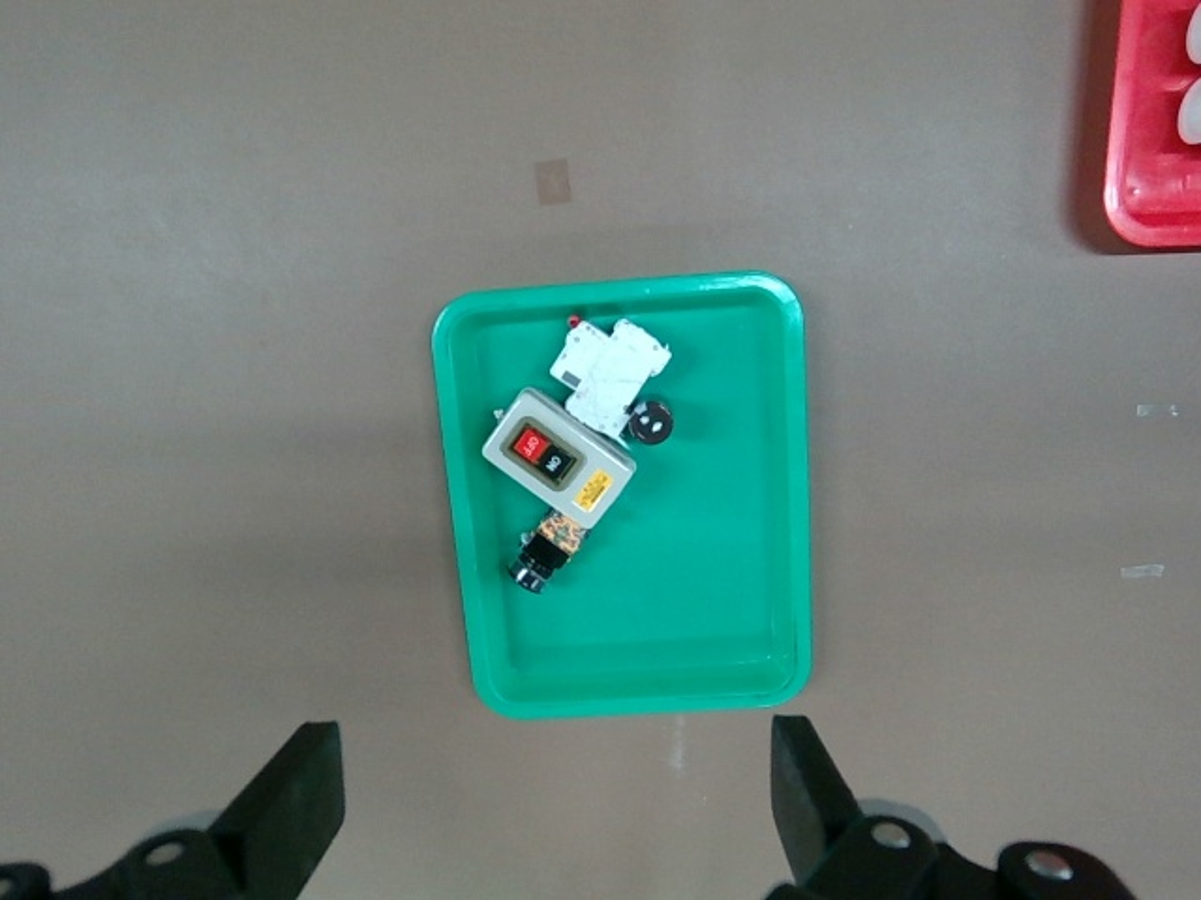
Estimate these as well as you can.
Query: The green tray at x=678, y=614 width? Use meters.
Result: 0.261 metres
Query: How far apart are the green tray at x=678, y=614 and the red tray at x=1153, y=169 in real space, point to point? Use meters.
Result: 0.465 metres
